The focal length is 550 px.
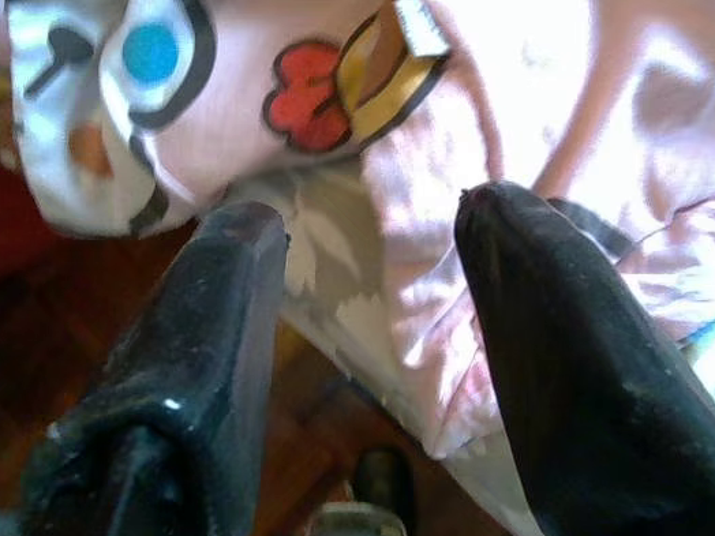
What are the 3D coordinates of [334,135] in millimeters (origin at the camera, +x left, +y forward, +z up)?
(10, 233, 57)

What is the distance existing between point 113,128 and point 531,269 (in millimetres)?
236

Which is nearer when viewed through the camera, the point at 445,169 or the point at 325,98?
the point at 445,169

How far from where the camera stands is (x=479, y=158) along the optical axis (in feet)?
0.641

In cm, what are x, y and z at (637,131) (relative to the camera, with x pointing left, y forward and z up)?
(-11.1, 21.2, 5.4)

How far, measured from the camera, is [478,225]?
0.093 meters

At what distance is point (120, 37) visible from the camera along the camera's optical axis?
23.5cm

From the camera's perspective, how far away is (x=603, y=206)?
22.0cm

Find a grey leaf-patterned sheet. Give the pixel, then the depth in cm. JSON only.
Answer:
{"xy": [329, 242], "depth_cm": 28.1}

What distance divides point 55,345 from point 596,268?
37.97 inches

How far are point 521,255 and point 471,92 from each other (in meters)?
0.128

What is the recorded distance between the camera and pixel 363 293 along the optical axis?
28.3 cm

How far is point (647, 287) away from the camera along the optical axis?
0.726 feet

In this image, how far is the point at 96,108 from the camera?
25.8 centimetres

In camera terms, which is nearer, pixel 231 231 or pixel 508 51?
pixel 231 231

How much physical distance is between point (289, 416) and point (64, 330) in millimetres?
433

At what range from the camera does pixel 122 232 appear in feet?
0.948

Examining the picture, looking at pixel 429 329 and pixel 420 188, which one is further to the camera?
pixel 429 329
